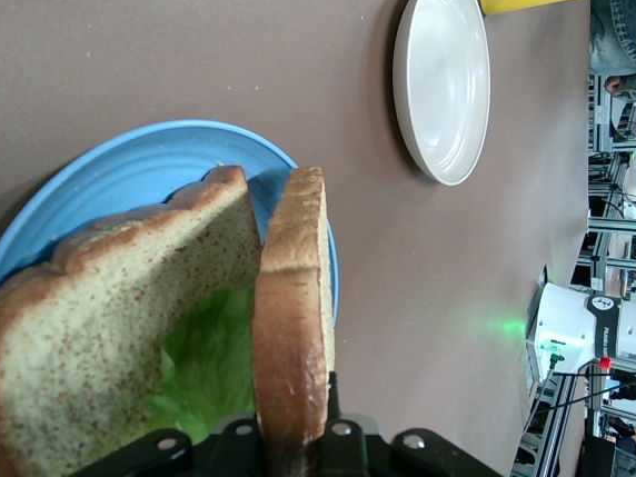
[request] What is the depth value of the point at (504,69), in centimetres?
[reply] Roughly 62.3 cm from the viewpoint.
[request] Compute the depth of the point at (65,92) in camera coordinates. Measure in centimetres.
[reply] About 18.2 cm.
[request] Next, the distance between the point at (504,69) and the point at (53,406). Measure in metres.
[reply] approx 0.672 m
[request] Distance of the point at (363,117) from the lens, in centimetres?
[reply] Approximately 35.2 cm.
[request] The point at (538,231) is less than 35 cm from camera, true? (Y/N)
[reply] N.
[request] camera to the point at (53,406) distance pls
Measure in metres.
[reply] It's 0.153 m away.
